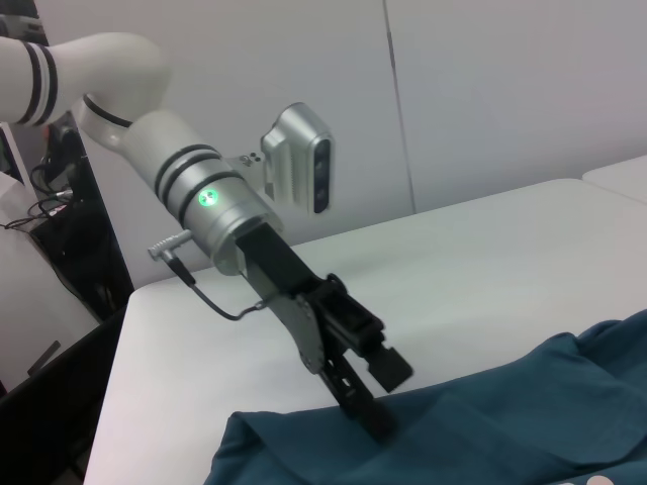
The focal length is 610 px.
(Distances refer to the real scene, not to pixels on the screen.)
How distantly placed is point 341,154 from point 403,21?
0.195m

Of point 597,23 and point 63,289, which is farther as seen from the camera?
point 63,289

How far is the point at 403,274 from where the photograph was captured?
2.251 ft

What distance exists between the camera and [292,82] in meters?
0.829

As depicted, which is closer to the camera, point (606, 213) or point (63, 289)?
point (606, 213)

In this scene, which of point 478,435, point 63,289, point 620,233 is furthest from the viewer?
point 63,289

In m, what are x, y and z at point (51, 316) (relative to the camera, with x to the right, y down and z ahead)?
(-0.856, 0.221, 1.907)

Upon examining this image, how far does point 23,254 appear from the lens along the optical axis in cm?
181.7

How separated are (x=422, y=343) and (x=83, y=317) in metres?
1.633

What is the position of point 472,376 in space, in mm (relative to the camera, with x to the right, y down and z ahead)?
(104, 95, 443)

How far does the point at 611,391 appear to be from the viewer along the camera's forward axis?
395 mm

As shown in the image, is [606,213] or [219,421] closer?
[219,421]

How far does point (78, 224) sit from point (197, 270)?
0.980m

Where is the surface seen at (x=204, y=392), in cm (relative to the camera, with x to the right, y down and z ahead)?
(-11.0, 13.2, 54.8)

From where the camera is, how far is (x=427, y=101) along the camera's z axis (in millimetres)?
871

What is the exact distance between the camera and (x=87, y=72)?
45.1 cm

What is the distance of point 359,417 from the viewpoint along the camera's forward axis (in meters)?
0.410

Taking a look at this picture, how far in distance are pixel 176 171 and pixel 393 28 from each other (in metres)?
0.485

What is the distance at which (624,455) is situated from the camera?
35.1cm

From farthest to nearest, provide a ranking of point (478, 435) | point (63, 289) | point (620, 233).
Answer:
point (63, 289) > point (620, 233) > point (478, 435)

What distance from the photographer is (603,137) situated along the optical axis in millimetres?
918

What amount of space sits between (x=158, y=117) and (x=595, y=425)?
1.235ft

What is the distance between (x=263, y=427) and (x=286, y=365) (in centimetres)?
13.5
